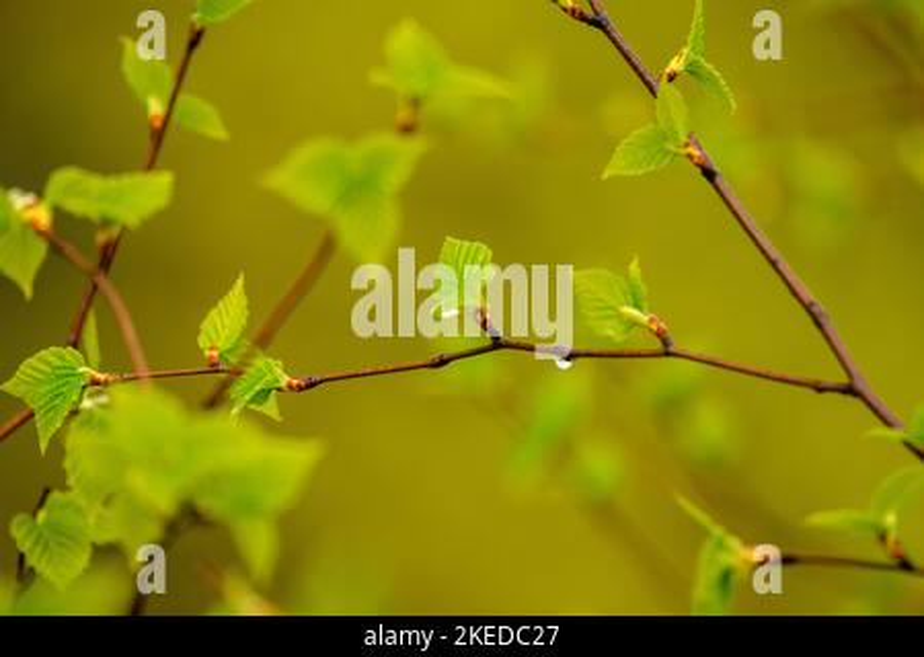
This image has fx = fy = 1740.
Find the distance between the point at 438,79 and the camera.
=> 31.1 cm
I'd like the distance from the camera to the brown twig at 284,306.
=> 31.8 cm
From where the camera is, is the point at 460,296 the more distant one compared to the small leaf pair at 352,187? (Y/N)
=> N
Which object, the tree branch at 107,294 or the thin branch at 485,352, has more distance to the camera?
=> the tree branch
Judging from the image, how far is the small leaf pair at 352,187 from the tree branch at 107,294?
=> 4.7 cm
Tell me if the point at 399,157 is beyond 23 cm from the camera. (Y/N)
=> Y
